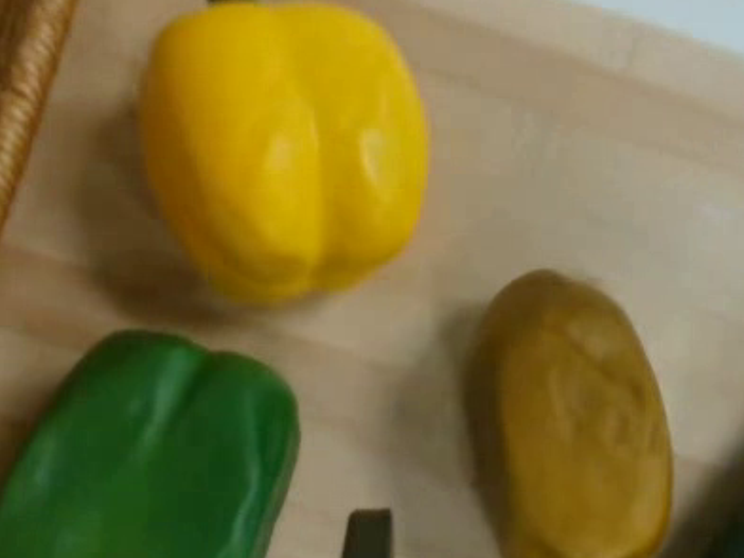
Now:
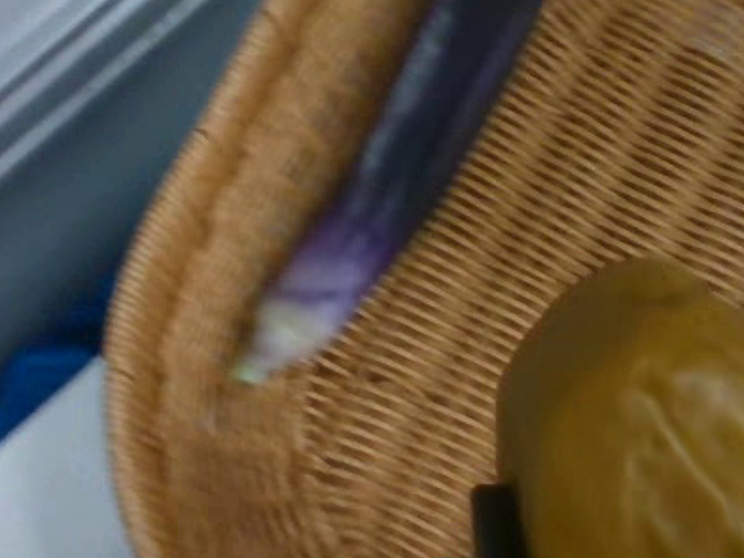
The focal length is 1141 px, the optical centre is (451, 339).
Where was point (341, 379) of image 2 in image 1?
out of view
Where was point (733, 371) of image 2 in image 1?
moved
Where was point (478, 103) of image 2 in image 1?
out of view
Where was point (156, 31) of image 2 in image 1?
out of view
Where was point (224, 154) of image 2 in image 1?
out of view
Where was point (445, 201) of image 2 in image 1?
out of view
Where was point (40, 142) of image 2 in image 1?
out of view
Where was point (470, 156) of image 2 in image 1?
out of view
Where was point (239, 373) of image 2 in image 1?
out of view
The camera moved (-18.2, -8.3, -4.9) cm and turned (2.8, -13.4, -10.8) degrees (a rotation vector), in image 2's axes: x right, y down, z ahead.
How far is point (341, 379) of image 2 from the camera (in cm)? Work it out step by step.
Same point in image 1: out of view, so can't triangulate
Depth by eye: about 41.4 cm
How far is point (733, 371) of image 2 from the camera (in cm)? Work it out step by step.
Same point in image 1: it moved, so can't triangulate
Depth by eye: about 15.9 cm
